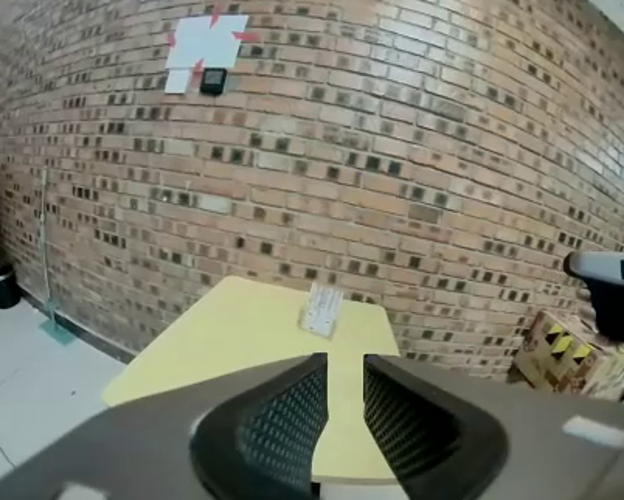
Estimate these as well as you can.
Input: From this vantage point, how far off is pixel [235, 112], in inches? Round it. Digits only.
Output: 28
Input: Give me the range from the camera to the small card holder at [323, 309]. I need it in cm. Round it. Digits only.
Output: 63
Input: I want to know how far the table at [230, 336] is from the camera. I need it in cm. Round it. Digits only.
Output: 57
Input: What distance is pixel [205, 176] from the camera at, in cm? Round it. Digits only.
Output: 79
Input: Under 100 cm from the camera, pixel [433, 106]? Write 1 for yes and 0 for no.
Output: 1
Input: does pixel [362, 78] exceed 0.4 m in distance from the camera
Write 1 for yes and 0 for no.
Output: 1
